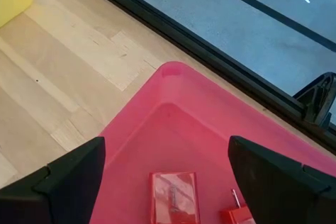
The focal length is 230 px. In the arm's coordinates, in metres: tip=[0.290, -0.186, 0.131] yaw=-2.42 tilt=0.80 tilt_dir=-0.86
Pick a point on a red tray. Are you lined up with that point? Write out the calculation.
Red tray: pixel (157, 130)
Spot straight below the gripper: (157, 182)
Error right in the image ≈ 0.002 m
Error up in the image ≈ 0.062 m
Image right, in the arm's axes = (cos(yaw), sin(yaw)) = (cos(-2.42), sin(-2.42)) = (-0.751, -0.661)
Image up, in the arm's axes = (-sin(yaw), cos(yaw)) = (0.661, -0.751)
Move = error right * image right + error up * image up = 0.002 * (-0.751, -0.661) + 0.062 * (0.661, -0.751) = (0.039, -0.048) m
New position = tip + move = (0.290, -0.186) + (0.039, -0.048) = (0.329, -0.234) m
Length of the move = sqrt(0.039^2 + (-0.048)^2) = 0.062 m
Lined up (within 0.02 m)? 0.062 >= 0.02, so no
